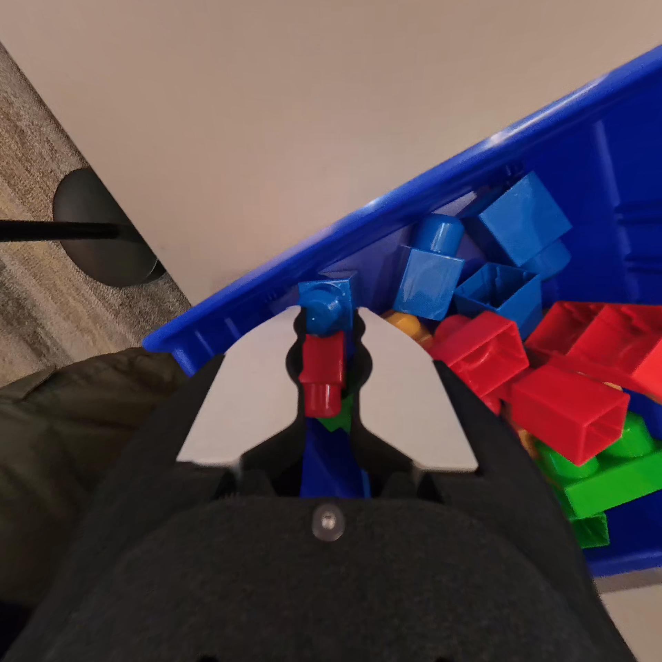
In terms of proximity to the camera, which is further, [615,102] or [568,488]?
[568,488]

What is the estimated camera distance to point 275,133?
0.175 metres

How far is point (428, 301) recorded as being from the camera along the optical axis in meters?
0.164

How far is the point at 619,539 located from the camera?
7.85 inches

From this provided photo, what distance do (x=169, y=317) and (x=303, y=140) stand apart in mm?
1081

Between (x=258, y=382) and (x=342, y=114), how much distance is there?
17.1cm

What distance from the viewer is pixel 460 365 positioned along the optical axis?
150 mm

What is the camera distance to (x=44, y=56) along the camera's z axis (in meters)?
0.175

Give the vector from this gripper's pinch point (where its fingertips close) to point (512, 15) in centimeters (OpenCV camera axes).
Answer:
(9.5, -15.5, 0.1)

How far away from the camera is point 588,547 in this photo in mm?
200

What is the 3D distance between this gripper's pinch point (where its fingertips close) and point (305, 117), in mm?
125

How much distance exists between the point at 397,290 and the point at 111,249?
3.652 ft

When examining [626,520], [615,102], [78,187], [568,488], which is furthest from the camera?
[78,187]

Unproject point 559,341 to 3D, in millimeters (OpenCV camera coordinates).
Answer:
(130, 6, 157)

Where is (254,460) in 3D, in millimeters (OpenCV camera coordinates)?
(-18, 30, 65)

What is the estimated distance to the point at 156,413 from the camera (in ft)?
0.239

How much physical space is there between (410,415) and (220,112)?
0.209m

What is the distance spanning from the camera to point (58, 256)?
1036 mm

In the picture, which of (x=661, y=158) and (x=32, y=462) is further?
(x=32, y=462)

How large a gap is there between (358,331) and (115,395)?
361 millimetres

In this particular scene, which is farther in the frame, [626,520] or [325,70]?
[626,520]

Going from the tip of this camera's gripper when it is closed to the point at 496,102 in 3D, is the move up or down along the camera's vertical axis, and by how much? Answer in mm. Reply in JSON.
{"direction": "up", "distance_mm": 120}

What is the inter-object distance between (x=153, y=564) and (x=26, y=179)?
1478 mm

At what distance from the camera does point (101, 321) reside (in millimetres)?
1107

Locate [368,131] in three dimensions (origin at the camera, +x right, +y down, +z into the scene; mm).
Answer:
(23, -122, 169)

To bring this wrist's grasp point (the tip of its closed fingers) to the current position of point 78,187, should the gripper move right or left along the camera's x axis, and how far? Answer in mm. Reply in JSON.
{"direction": "left", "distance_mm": 788}

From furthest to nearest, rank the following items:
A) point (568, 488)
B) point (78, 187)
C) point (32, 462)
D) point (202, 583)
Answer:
point (78, 187)
point (32, 462)
point (568, 488)
point (202, 583)
